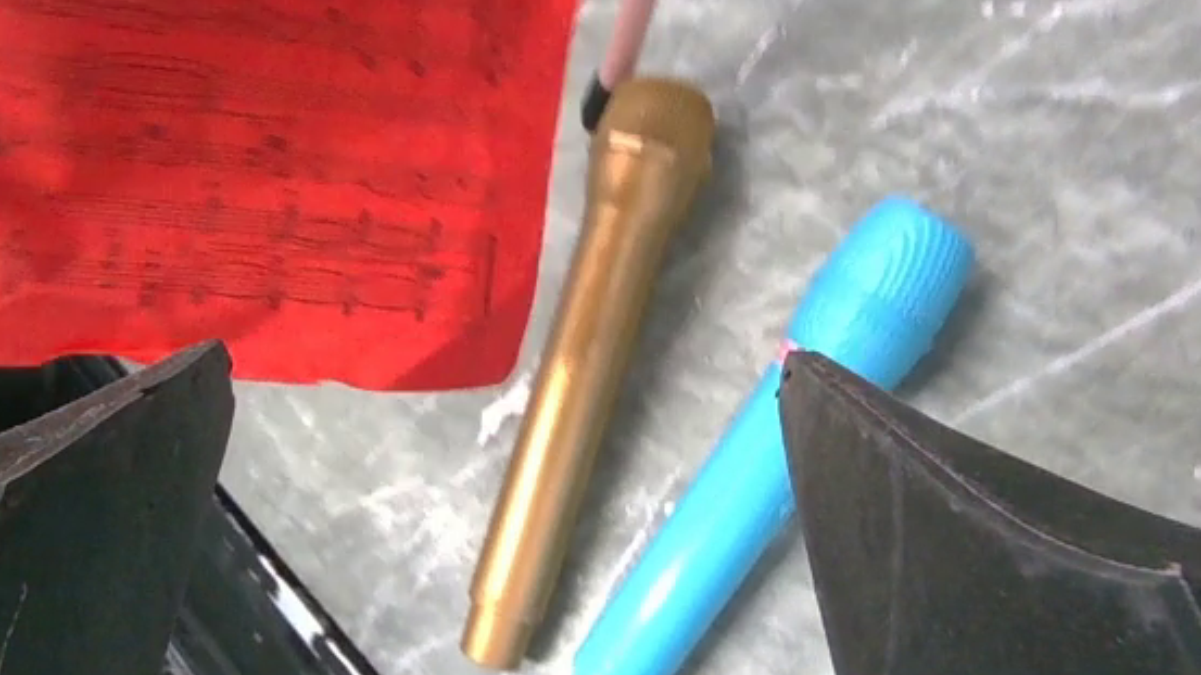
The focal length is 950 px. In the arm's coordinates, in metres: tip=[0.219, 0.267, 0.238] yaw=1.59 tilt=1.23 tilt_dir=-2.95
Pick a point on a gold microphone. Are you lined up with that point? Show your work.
Gold microphone: at (650, 144)
Where the gripper would land if lowered straight down: (801, 478)
Error right in the image ~ -0.037 m
Error up in the image ~ 0.123 m
Image right, in the arm's axes = (cos(yaw), sin(yaw)) = (cos(1.59), sin(1.59)) = (-0.019, 1.000)
Image up, in the arm's axes = (-sin(yaw), cos(yaw)) = (-1.000, -0.019)
Move = error right * image right + error up * image up = -0.037 * (-0.019, 1.000) + 0.123 * (-1.000, -0.019) = (-0.122, -0.039) m
Goal = tip + move = (0.219, 0.267) + (-0.122, -0.039) = (0.097, 0.228) m
Length of the move = sqrt((-0.122)**2 + (-0.039)**2) = 0.128 m
Lined up (within 0.02 m)? 0.128 >= 0.02, so no
